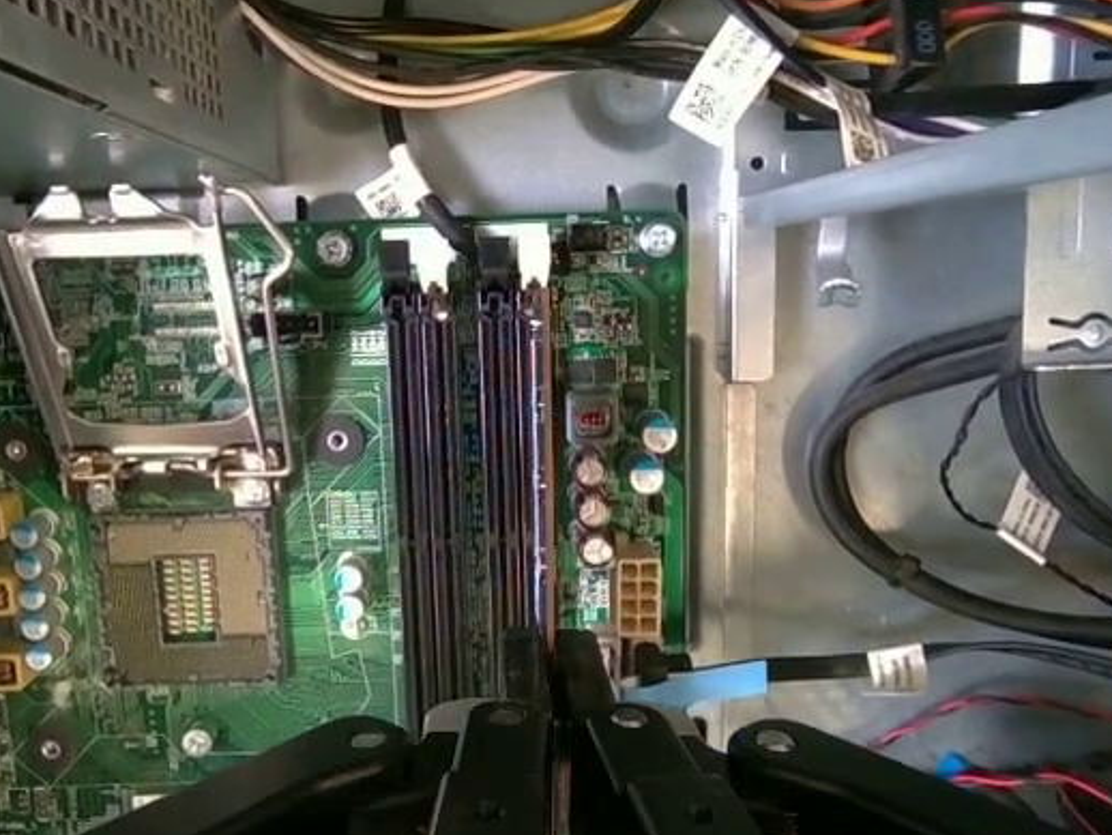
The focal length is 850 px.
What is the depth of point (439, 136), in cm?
19.5
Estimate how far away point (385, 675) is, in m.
0.204
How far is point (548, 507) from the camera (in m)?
0.186
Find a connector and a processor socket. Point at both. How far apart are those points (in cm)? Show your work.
Connector: pixel (638, 597), depth ≈ 19.0 cm
Processor socket: pixel (192, 602), depth ≈ 20.0 cm
Gap across the image ≈ 10.4 cm
Depth gap = 20.0 - 19.0 = 1.0 cm
Straight-line distance = sqrt(gap across the image^2 + depth gap^2) = sqrt(10.4^2 + 1.0^2) = 10.4 cm
